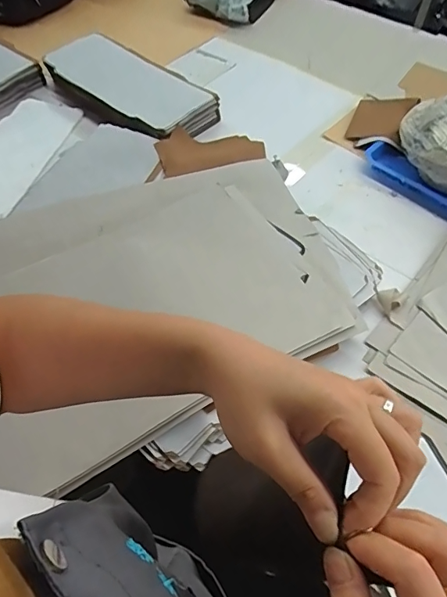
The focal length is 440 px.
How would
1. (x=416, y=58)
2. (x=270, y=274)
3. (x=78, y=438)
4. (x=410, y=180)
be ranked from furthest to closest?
(x=416, y=58) > (x=410, y=180) > (x=270, y=274) > (x=78, y=438)

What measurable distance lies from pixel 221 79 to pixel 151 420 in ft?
2.62

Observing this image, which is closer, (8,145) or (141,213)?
(141,213)

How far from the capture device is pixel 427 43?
1106 millimetres

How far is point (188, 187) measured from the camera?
809mm

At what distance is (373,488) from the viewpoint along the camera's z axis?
8.19 inches

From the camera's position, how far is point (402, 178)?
0.88 metres

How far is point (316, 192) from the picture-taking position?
2.827 feet

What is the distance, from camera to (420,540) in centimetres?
20.5

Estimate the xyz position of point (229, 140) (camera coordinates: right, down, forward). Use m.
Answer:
(0.010, -0.322, 0.930)

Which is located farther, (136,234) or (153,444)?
(136,234)

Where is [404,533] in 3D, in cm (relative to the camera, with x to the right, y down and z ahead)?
(8.5, 11.1, 21.0)

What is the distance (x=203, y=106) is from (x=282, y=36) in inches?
17.12

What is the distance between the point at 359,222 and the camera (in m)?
0.83

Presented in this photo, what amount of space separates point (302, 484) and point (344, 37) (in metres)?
1.23

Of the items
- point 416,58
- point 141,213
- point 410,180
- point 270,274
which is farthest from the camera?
point 416,58

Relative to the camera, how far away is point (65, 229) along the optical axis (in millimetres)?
752

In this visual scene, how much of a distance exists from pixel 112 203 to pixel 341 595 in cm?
71.1

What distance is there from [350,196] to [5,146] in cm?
69.5

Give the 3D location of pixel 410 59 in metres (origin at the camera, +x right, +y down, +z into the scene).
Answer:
(0.445, -0.570, 1.118)

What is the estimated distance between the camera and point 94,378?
0.31 meters

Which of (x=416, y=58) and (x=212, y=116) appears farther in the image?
(x=416, y=58)

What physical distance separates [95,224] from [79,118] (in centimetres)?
33.0
